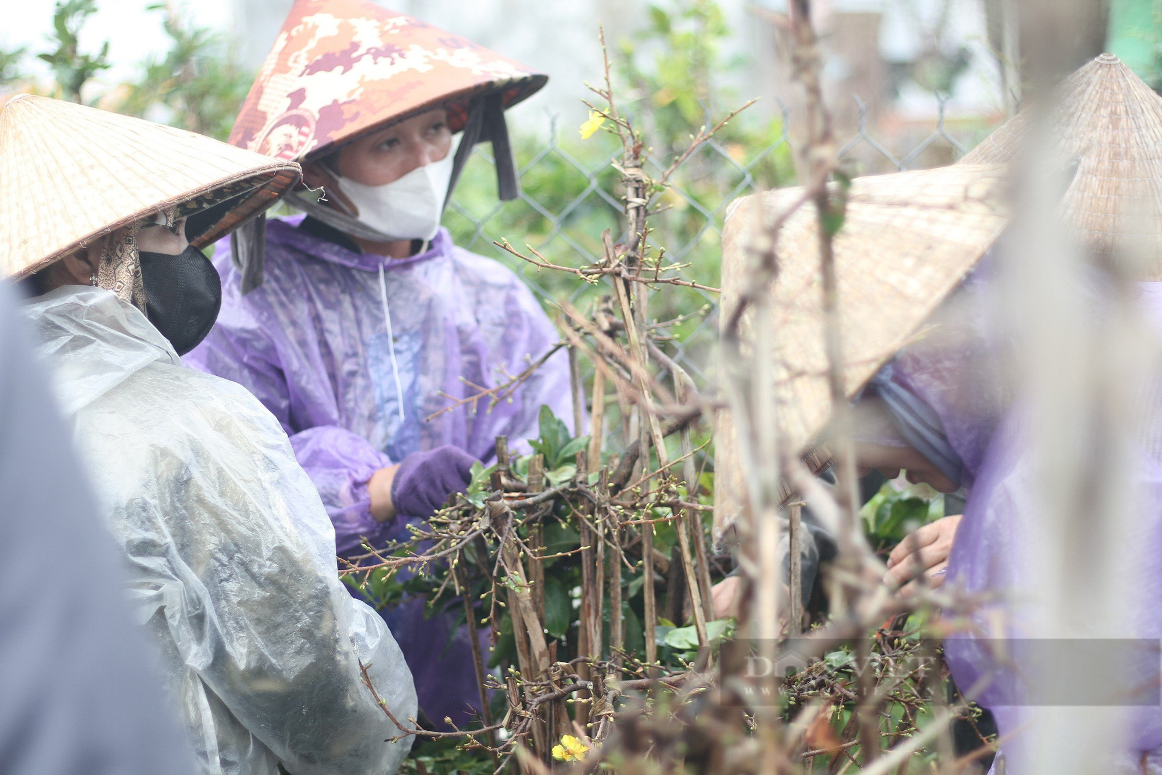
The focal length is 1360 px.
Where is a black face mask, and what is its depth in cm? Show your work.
Position in the image: (181, 295)
Edges: (172, 254), (192, 348)
Apparent size = √((192 − 172)² + (348 − 254)²) = 96 px
True size ≈ 10.2 cm
Distance = focal length × true size / apparent size = 1360 × 10.2 / 96 = 144.5 cm
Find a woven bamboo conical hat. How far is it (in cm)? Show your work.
Position in the image: (871, 290)
Edges: (714, 517), (962, 165)
Apparent size = √((962 − 714)² + (517 − 165)²) = 431 px
True size ≈ 34.9 cm
Distance = focal length × true size / apparent size = 1360 × 34.9 / 431 = 110.1 cm
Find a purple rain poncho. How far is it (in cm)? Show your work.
Position in the image: (355, 387)
Edges: (300, 216), (477, 704)
Apparent size = √((477 − 300)² + (704 − 216)²) = 519 px
True size ≈ 71.7 cm
Distance = focal length × true size / apparent size = 1360 × 71.7 / 519 = 187.9 cm
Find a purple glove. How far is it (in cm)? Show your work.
Position in the image: (430, 480)
Edges: (394, 504), (469, 454)
Apparent size = √((469 − 394)² + (504 − 454)²) = 90 px
True size ≈ 11.1 cm
Distance = focal length × true size / apparent size = 1360 × 11.1 / 90 = 167.7 cm
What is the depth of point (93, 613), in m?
0.962
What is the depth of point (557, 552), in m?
1.597
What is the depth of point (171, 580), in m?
1.293
